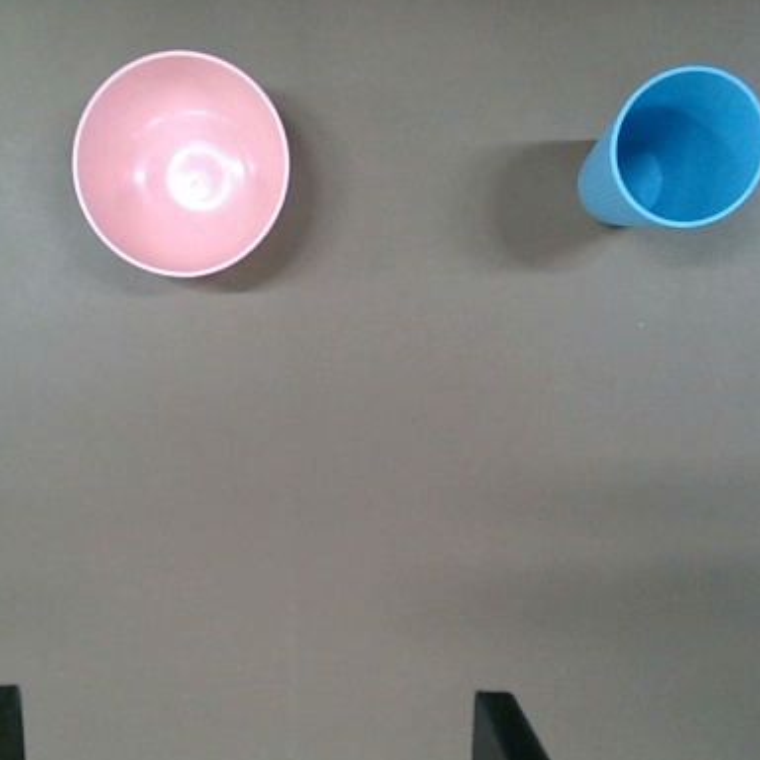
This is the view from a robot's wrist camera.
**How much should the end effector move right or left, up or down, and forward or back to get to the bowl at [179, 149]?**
2.8 inches to the left, 8.0 inches up and 14.6 inches forward

